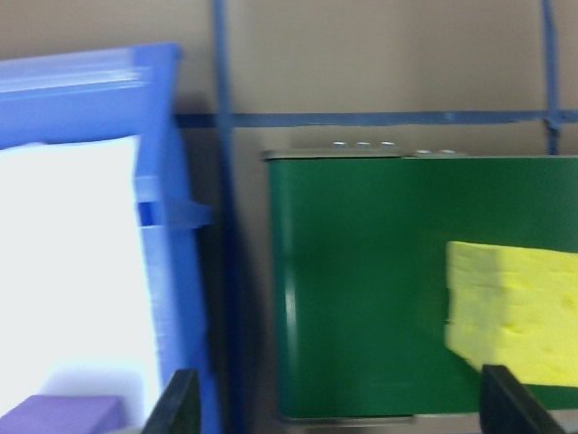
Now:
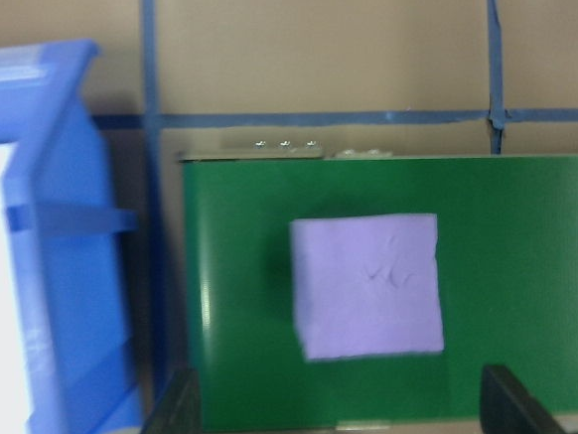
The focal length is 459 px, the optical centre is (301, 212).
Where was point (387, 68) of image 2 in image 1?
[448, 70]
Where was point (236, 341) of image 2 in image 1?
[320, 329]
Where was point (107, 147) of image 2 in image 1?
[182, 145]
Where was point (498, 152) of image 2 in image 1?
[554, 152]
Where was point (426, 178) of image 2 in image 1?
[499, 176]
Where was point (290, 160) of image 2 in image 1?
[372, 159]
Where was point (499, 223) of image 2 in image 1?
[566, 220]
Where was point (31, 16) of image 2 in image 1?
[108, 18]
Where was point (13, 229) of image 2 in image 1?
[144, 223]
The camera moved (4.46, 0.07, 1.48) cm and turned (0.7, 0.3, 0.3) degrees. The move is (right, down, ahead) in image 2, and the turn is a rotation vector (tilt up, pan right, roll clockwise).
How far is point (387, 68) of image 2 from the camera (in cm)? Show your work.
Match in image 1: (448, 70)
Lens distortion: small
With the camera's turn undone = (448, 70) rotated by (-0.7, -0.3, -0.3) degrees = (444, 76)
Disparity in x = 444 - 387 = 57 px
Pixels from centre = 444 - 301 = 143 px
Depth = (focal length * move right - pixels from centre * move ahead) / disparity = (459 * 4.46 - 143 * 1.48) / 57 = (2047.14 - 211.64) / 57 = 1835.5 / 57 = 32.2 cm
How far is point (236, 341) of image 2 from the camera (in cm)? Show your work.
Match in image 1: (320, 329)
Lens distortion: small
With the camera's turn undone = (320, 329) rotated by (-0.7, -0.3, -0.3) degrees = (318, 335)
Disparity in x = 318 - 236 = 82 px
Pixels from centre = 318 - 301 = 17 px
Depth = (focal length * move right - pixels from centre * move ahead) / disparity = (459 * 4.46 - 17 * 1.48) / 82 = (2047.14 - 25.16) / 82 = 2021.98 / 82 = 24.7 cm
